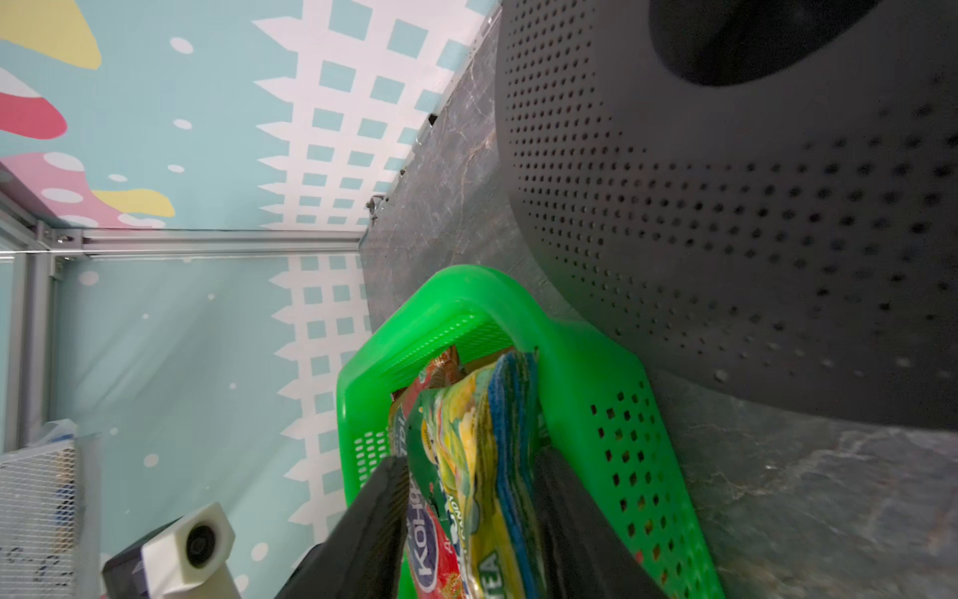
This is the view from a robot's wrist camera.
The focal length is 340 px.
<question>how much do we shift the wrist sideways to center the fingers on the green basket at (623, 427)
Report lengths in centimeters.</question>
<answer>Roughly 6 cm right.</answer>
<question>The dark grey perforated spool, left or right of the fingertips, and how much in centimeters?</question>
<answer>My estimate is 7 cm right.</answer>
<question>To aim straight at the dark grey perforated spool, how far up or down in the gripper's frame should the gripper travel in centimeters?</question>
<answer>Nudge it 6 cm up.</answer>
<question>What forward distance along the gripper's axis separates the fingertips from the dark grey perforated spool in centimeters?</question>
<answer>That'd be 2 cm.</answer>
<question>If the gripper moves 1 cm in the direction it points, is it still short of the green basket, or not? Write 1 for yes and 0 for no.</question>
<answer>1</answer>
